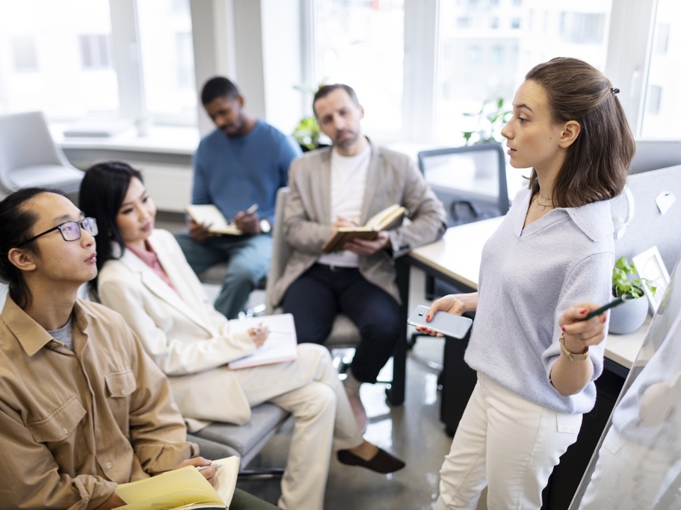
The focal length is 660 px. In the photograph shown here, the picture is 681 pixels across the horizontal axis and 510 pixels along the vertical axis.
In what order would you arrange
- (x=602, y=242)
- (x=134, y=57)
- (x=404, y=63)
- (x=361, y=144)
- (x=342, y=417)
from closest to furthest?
(x=602, y=242)
(x=342, y=417)
(x=361, y=144)
(x=404, y=63)
(x=134, y=57)

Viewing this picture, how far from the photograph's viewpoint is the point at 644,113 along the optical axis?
11.2 ft

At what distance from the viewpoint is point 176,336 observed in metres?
2.09

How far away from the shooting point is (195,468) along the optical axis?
56.8 inches

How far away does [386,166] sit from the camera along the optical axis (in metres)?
2.65

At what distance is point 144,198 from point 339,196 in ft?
2.76

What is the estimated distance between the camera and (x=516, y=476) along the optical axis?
4.75 ft

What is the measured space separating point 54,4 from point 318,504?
16.3 ft

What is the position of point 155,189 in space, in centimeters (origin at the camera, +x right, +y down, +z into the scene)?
(-143, -51, 511)

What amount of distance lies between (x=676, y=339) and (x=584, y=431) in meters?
1.03

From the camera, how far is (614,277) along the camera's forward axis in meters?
1.87

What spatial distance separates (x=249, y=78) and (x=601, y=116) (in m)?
3.55

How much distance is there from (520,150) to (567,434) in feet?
2.04

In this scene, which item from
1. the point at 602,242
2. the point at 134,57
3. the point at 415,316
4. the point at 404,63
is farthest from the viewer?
the point at 134,57

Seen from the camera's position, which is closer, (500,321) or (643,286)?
(500,321)

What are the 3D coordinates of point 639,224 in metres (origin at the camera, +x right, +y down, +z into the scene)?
(0.92, -0.09, 2.01)

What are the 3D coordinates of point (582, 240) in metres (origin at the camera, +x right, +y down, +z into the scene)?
(0.48, -0.03, 1.28)

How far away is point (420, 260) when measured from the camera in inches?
95.9

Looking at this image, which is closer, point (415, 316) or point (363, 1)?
point (415, 316)

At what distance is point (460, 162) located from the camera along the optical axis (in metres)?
3.03

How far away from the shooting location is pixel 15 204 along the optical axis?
4.98 feet

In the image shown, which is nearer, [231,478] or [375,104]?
[231,478]

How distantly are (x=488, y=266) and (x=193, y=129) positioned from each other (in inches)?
171
